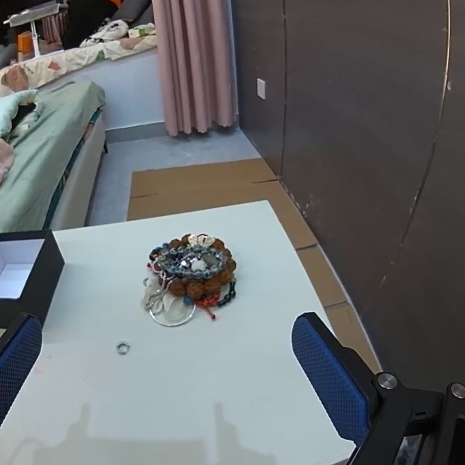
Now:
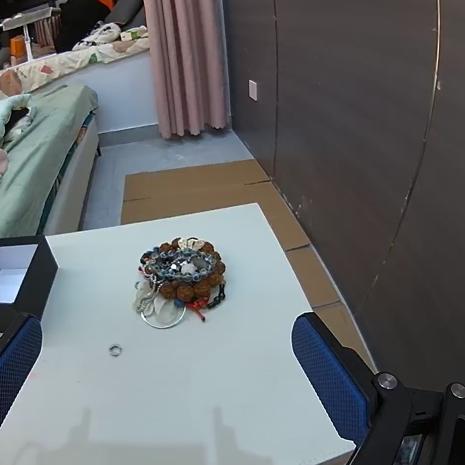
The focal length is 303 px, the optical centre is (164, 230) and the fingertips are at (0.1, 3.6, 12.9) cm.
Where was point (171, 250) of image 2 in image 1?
[181, 246]
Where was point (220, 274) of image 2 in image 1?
[231, 271]
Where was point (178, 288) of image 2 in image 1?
[188, 285]
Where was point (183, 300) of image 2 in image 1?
[192, 297]
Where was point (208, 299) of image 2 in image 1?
[218, 297]
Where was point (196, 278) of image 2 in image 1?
[207, 275]
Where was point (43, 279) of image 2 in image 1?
[49, 275]
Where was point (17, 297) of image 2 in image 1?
[23, 292]
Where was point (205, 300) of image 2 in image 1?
[215, 298]
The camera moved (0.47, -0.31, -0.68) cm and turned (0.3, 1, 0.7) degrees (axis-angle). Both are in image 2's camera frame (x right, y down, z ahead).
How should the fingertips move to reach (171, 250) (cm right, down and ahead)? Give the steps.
In image 1: (181, 246)
Lens distortion: small
With the camera's turn undone = (181, 246) rotated by (-0.3, -1, -0.7) degrees = (176, 247)
Shift in x = 176 − 171 = 5 px, too small to triangulate
Estimated depth ≈ 35.1 cm
Right of the camera = (x − centre x) × depth ÷ focal length = (171 − 164) × 35.1 ÷ 303 = 0.8 cm
Down from the camera = (y − centre y) × depth ÷ focal length = (250 − 230) × 35.1 ÷ 303 = 2.3 cm
Offset = (right, down, depth) − fingertips = (0.8, 2.3, 35.1) − (0.1, 3.6, 12.9) = (0.7, -1.3, 22.2) cm
Between the fingers? no
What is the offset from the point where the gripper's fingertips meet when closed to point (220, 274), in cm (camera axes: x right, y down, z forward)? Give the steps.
In image 1: (231, 271)
Lens distortion: small
With the camera's turn undone = (231, 271) rotated by (-0.3, -1, -0.7) degrees = (226, 272)
Shift in x = 226 − 220 = 6 px, too small to triangulate
Estimated depth ≈ 33.3 cm
Right of the camera ≈ 6.3 cm
Down from the camera ≈ 4.9 cm
Offset = (right, down, depth) − fingertips = (6.3, 4.9, 33.3) − (0.1, 3.6, 12.9) = (6.2, 1.3, 20.4) cm
Between the fingers? no
